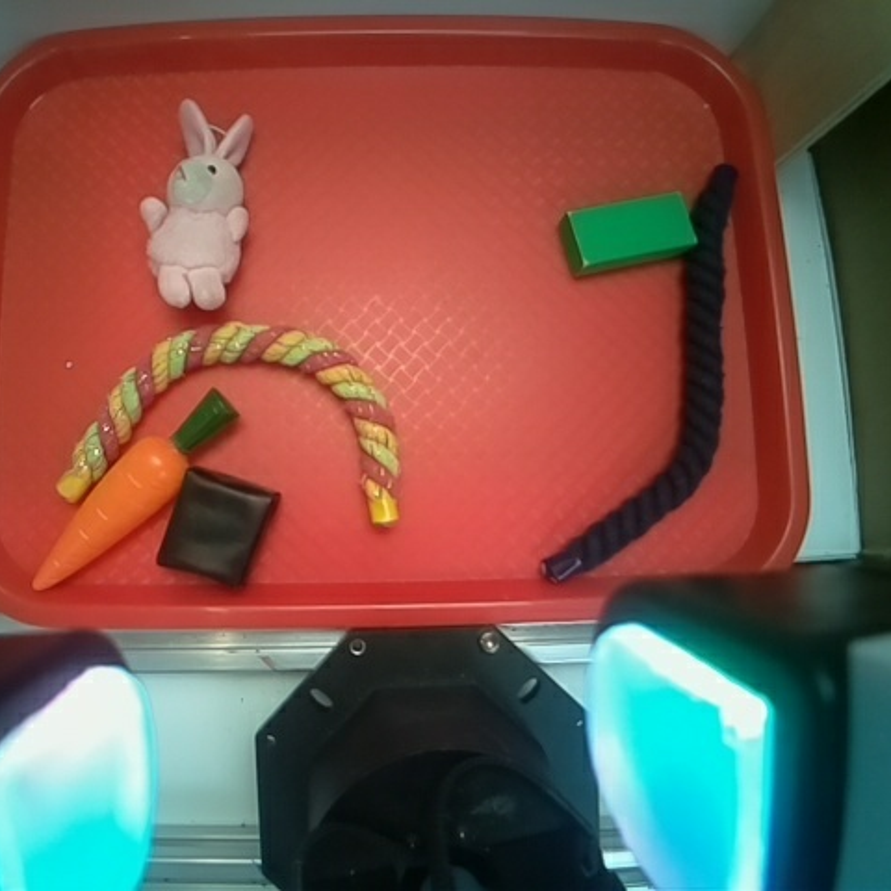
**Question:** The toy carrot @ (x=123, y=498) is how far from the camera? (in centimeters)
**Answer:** about 27.7 centimeters

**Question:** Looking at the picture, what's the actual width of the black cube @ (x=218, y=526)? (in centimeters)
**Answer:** about 4.1 centimeters

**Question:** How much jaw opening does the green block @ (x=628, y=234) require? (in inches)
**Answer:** about 1.3 inches

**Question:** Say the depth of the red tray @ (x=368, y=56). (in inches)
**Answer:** about 12.4 inches

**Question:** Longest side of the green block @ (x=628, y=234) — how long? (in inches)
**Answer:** about 2.5 inches

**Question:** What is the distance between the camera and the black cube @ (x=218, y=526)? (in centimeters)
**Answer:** about 27.6 centimeters

